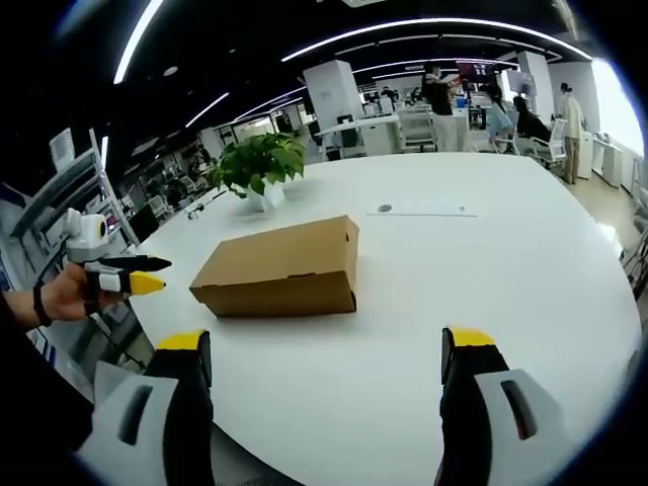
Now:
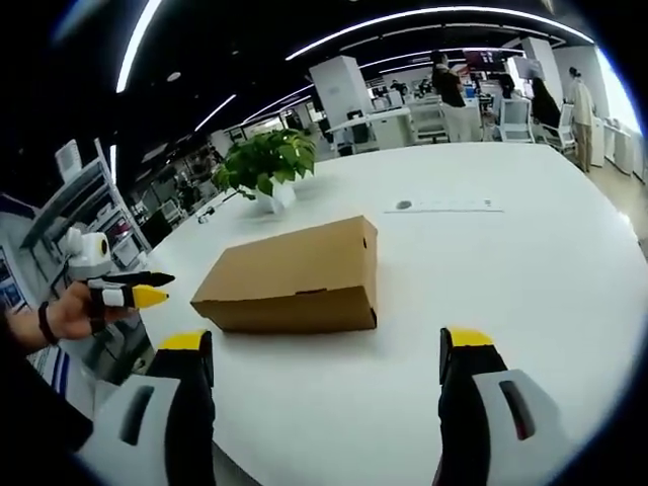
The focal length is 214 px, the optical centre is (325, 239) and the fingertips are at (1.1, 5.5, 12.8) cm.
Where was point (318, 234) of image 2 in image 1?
[306, 230]
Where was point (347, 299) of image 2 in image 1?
[331, 283]
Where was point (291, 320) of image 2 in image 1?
[281, 303]
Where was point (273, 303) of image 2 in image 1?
[267, 287]
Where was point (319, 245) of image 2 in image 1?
[308, 239]
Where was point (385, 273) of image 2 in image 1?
[365, 266]
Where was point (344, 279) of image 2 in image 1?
[329, 265]
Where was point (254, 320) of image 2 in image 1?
[249, 304]
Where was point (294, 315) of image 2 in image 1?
[284, 298]
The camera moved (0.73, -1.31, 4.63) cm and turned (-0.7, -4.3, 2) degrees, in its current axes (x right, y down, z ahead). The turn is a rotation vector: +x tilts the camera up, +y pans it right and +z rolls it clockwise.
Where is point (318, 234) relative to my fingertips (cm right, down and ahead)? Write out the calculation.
In image 1: (306, 230)
Lens distortion: small
Without the rotation = (306, 230) rotated by (0.7, 4.3, -2) degrees = (322, 228)
Shift in y = 228 - 234 = -6 px, too small to triangulate
Estimated depth ~ 33.1 cm
Right of the camera = (x - centre x) * depth / focal length = (318 - 325) * 33.1 / 214 = -1.1 cm
Down from the camera = (y - centre y) * depth / focal length = (234 - 239) * 33.1 / 214 = -0.8 cm
Offset = (right, down, depth) - fingertips = (-1.1, -0.8, 33.1) - (1.1, 5.5, 12.8) = (-2.2, -6.3, 20.3) cm
Between the fingers? no
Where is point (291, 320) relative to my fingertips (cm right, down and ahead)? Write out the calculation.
In image 1: (281, 303)
Lens distortion: too large to triangulate
Estimated depth ~ 27.3 cm
Right of the camera ~ -4.6 cm
Down from the camera ~ 11.0 cm
Offset = (right, down, depth) - fingertips = (-4.6, 11.0, 27.3) - (1.1, 5.5, 12.8) = (-5.7, 5.5, 14.5) cm
Between the fingers? no
